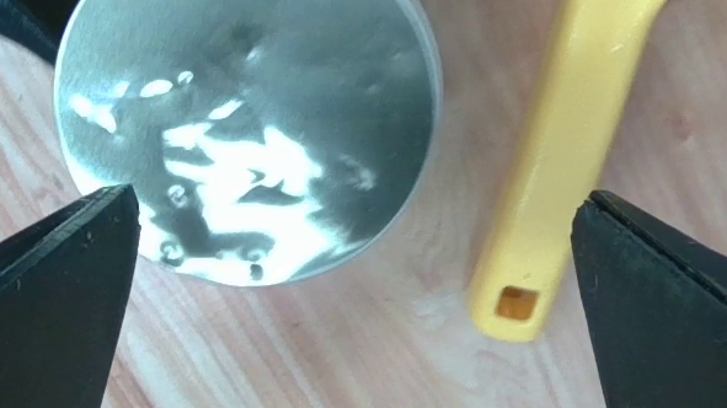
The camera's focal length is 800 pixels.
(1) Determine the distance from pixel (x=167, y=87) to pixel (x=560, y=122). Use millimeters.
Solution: roughly 100 millimeters
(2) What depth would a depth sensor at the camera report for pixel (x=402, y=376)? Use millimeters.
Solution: roughly 267 millimeters
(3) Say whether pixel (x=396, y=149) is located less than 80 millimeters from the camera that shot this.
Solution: no
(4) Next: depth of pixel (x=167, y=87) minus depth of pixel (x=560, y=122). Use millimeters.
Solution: roughly -39 millimeters
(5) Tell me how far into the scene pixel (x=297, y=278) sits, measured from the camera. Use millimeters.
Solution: roughly 179 millimeters
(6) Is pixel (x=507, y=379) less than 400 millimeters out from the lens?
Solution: yes
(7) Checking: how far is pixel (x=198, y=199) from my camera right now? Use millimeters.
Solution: roughly 172 millimeters
